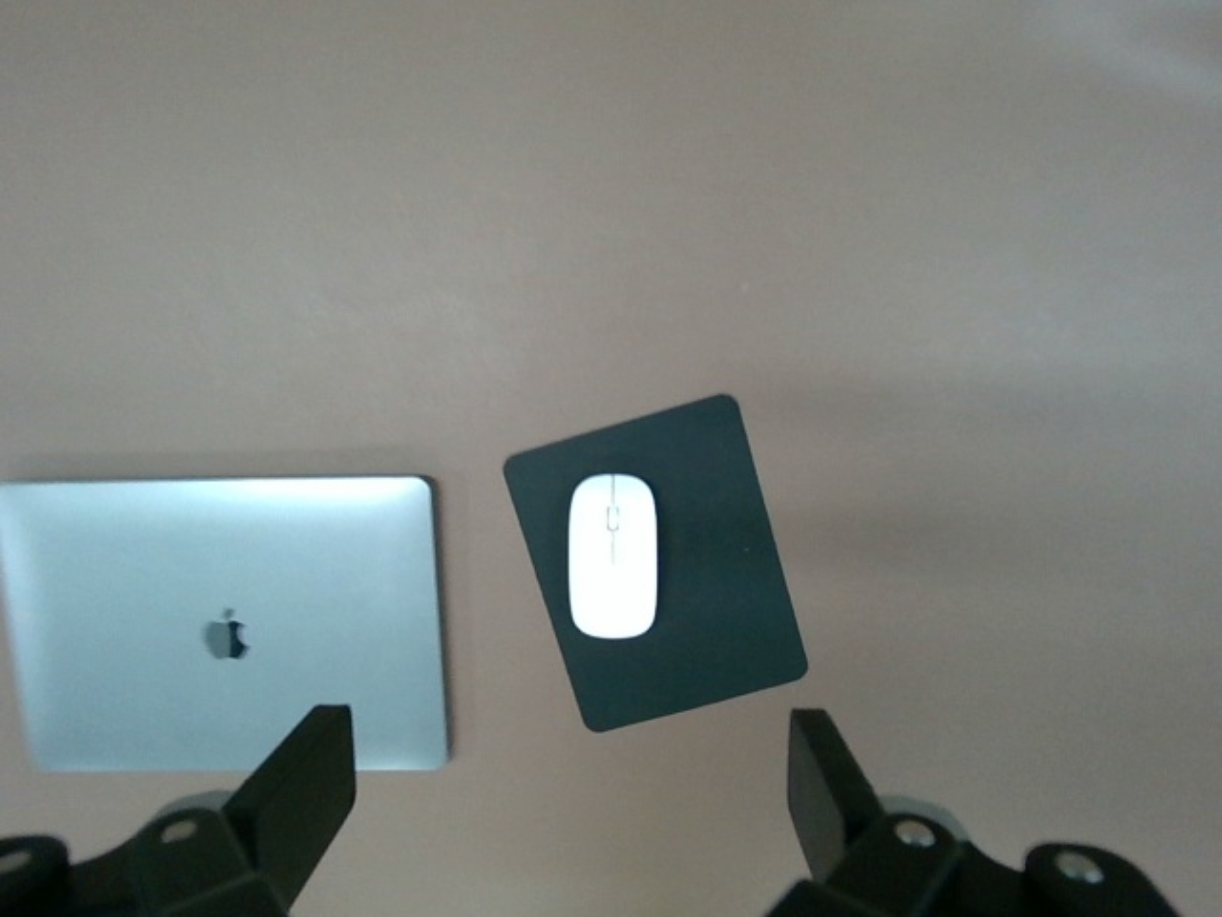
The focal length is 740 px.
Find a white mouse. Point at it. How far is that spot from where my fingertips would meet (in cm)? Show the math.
Where the fingertips would meet: at (570, 746), depth: about 16.4 cm
White mouse: at (613, 511), depth: about 48.6 cm
Forward = object depth - fingertip depth = 48.6 - 16.4 = 32.2 cm
Right of the fingertips: about 0.8 cm
Down from the fingertips: about -3.3 cm
Straight-line distance = sqrt(forward^2 + right^2 + down^2) = sqrt(32.2^2 + 0.8^2 + (-3.3)^2) = 32.4 cm
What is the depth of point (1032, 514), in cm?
50.2
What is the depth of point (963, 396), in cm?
49.2
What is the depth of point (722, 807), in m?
0.537
